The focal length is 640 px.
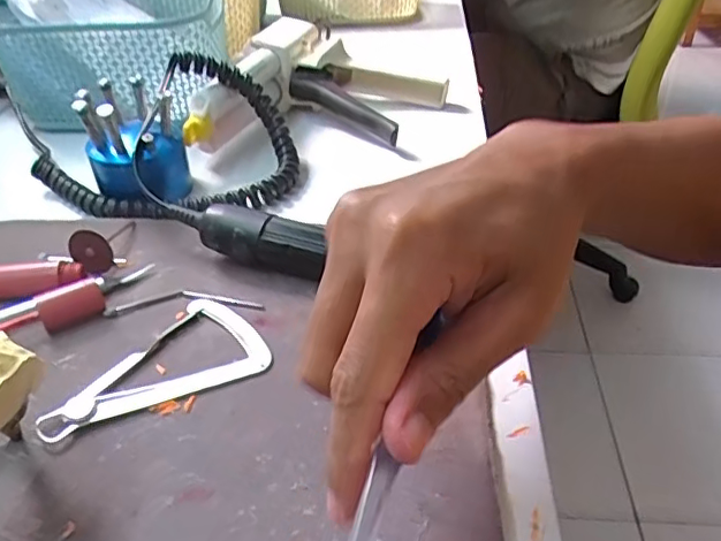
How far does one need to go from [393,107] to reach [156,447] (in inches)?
13.99

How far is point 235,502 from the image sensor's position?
9.33 inches

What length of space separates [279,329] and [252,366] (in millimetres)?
28

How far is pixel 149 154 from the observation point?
1.282 feet

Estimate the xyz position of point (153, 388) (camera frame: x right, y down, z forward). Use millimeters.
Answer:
(-90, 51, 280)

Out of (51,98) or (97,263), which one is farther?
(51,98)

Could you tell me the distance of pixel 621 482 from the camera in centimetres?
108.7

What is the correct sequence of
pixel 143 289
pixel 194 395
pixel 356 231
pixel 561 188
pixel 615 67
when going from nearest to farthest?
pixel 356 231, pixel 561 188, pixel 194 395, pixel 143 289, pixel 615 67

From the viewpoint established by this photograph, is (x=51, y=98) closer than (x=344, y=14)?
Yes

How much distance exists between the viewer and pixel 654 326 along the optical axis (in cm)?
130.2

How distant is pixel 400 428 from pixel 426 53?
58.6cm

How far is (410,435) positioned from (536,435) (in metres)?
0.101

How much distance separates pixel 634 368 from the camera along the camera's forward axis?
140.1 centimetres

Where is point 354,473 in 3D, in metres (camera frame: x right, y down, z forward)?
(-0.002, 0.060, 0.190)

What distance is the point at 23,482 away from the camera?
24.5 centimetres

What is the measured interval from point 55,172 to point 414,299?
32.7cm

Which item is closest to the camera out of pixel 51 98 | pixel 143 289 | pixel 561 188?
pixel 561 188

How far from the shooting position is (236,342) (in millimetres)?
303

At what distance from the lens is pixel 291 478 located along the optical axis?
0.245 metres

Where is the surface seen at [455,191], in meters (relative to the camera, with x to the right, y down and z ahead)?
(0.029, -0.024, 0.198)

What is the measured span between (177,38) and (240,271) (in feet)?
0.672

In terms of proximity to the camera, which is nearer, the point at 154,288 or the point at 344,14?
the point at 154,288

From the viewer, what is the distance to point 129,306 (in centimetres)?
32.7
